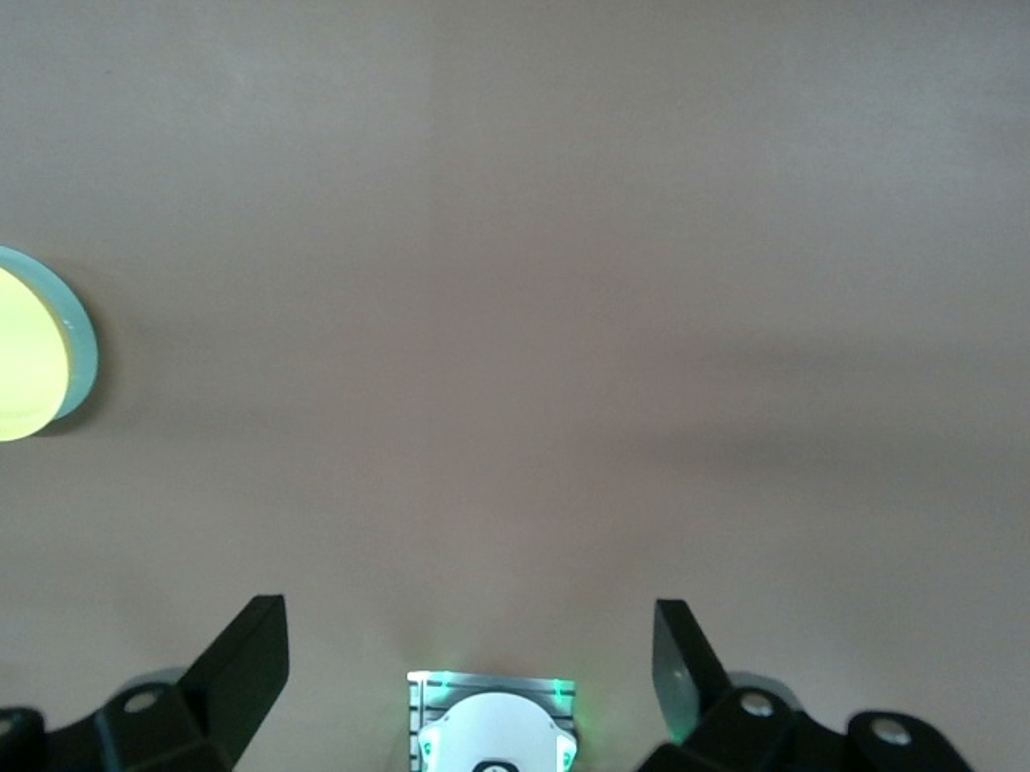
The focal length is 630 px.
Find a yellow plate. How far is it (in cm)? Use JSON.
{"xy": [34, 353], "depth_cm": 59.6}
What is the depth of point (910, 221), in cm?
55.3
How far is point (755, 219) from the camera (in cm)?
55.7
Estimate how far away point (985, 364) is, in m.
0.592
